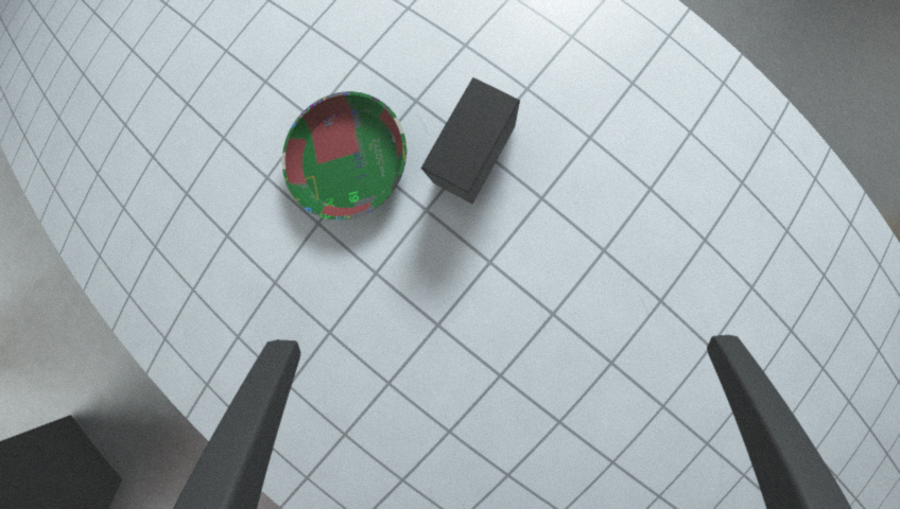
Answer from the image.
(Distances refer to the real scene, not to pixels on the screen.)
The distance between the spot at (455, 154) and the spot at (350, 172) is 95 mm.
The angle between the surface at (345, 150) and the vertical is 90°.
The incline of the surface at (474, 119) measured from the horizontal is 0°.
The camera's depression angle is 85°.
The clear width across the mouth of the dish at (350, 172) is 85 mm.
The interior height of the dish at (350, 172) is 15 mm.
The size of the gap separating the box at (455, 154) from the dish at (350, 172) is 18 mm.
